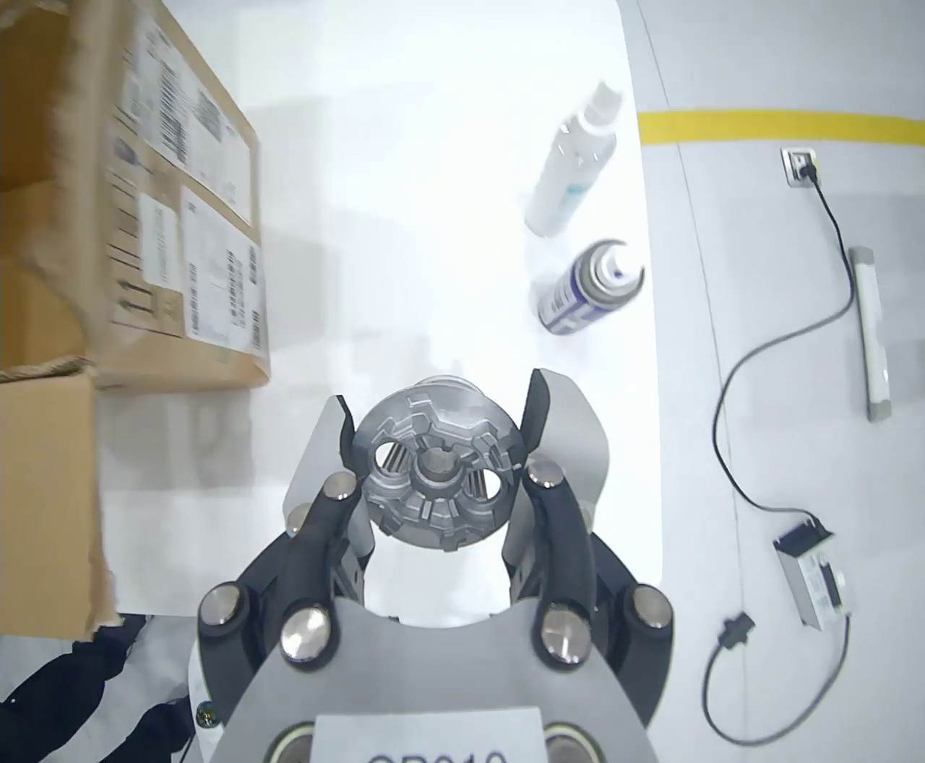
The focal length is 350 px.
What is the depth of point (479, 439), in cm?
10.7
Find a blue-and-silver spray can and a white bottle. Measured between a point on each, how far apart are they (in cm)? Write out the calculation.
Blue-and-silver spray can: pixel (590, 287), depth: about 21.6 cm
White bottle: pixel (575, 169), depth: about 21.9 cm
Gap across the image: about 8.0 cm
Depth gap = 21.9 - 21.6 = 0.3 cm
Total distance = sqrt(gap across the image^2 + depth gap^2) = sqrt(8.0^2 + 0.3^2) = 8.0 cm
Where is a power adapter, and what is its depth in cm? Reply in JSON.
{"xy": [811, 570], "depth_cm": 77.0}
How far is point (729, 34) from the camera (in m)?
0.909
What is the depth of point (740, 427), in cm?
83.6
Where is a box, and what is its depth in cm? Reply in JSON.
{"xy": [181, 212], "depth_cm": 21.5}
